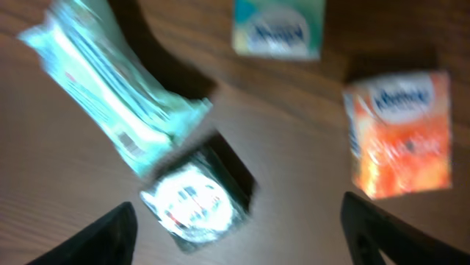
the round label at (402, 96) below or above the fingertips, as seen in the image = above
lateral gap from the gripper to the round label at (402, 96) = 10.0 cm right
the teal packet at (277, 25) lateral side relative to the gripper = right
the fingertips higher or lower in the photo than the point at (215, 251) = higher
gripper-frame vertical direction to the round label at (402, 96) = up
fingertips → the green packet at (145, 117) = 8.8 cm
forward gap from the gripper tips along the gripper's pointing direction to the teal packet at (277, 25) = 7.4 cm
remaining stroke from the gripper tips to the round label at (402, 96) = 6.5 cm
